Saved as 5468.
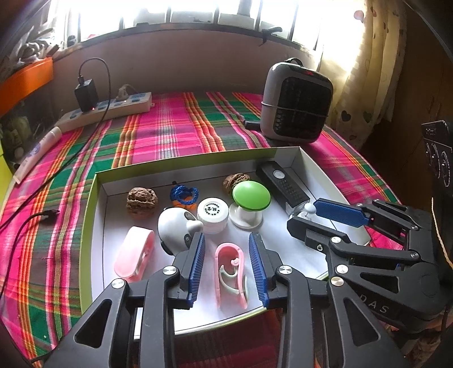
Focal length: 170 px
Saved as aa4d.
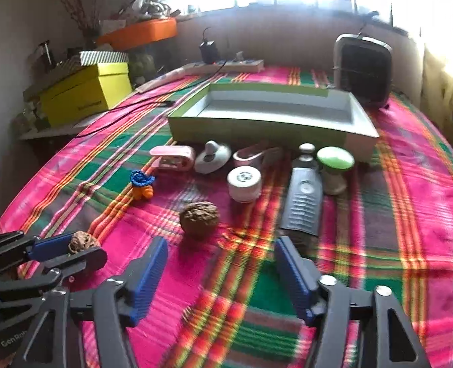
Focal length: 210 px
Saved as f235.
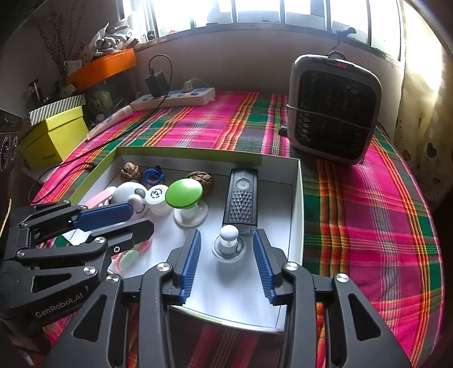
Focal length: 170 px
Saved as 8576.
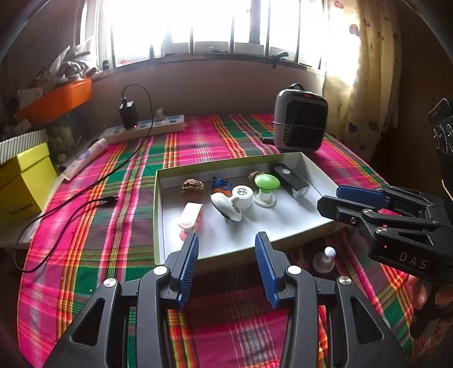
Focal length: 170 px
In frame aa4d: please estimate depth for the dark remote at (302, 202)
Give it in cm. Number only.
13.8
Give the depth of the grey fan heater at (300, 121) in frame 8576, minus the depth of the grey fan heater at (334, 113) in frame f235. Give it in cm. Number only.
14.9
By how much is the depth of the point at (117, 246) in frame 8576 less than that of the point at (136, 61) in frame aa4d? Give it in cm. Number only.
37.9
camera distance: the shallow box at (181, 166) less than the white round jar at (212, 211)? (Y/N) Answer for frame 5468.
N
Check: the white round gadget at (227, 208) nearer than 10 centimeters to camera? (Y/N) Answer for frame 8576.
N
